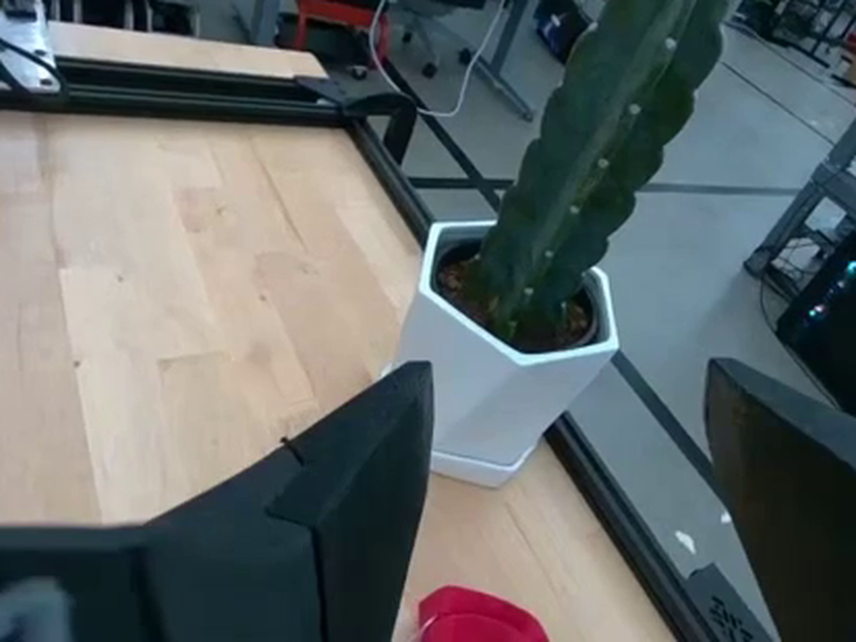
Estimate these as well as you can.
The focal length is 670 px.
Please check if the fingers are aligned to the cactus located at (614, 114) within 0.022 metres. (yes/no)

no

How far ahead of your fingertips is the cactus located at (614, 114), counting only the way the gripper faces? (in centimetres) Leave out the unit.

24.9

